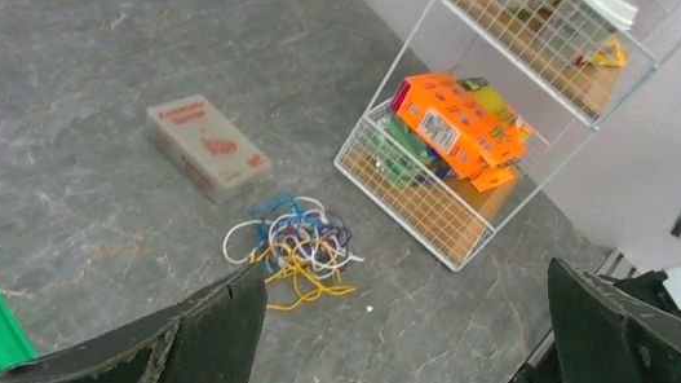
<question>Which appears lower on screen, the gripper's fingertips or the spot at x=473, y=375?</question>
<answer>The spot at x=473, y=375.</answer>
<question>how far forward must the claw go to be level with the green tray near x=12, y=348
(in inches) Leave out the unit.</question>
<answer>2</answer>
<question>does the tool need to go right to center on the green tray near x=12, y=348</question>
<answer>Nope.</answer>
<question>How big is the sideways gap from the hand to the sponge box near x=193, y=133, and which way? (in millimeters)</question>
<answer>left: 207</answer>
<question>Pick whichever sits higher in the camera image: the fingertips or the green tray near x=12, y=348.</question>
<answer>The fingertips.</answer>
